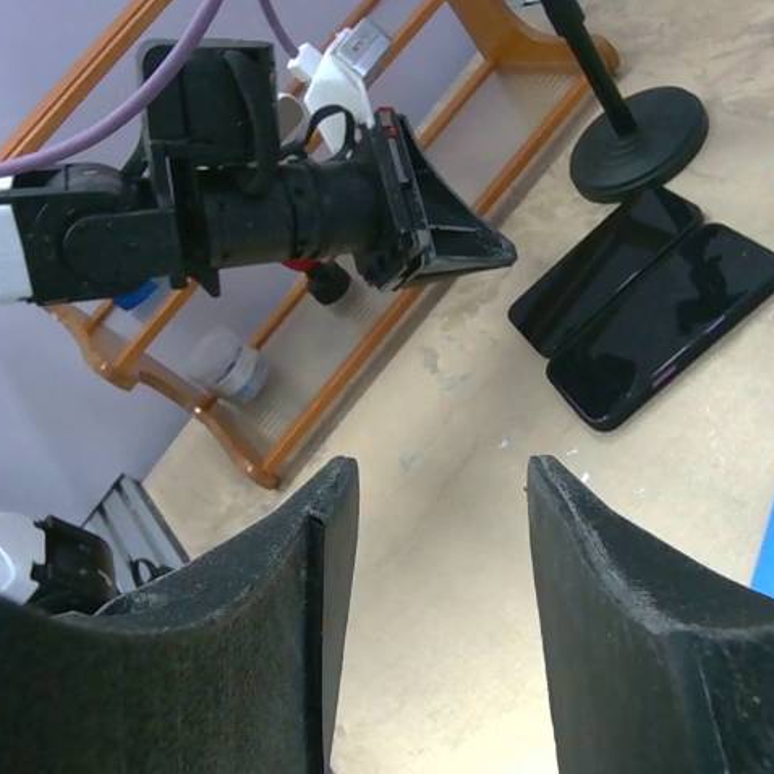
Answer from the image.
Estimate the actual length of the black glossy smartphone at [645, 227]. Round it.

Around 15 centimetres.

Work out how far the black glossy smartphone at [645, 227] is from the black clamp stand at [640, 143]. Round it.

Around 8 centimetres.

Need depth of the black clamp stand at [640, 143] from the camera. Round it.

Around 53 centimetres.

